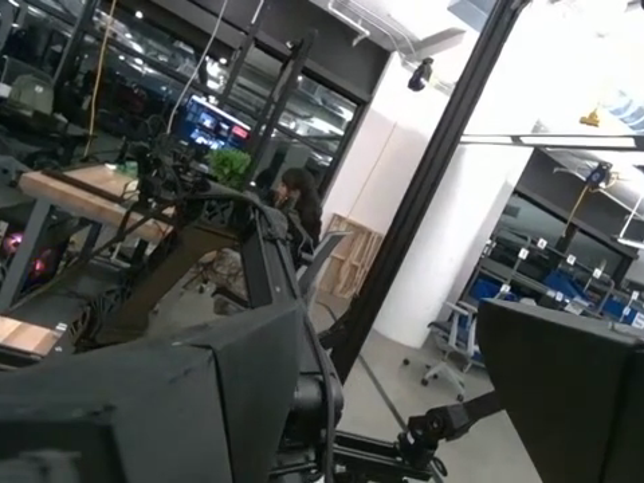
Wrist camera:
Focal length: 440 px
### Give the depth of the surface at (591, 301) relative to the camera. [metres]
About 5.093 m

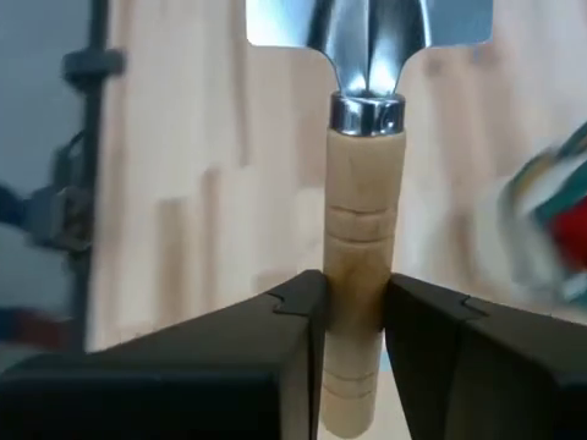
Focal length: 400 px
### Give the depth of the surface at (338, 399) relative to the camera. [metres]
About 0.110 m

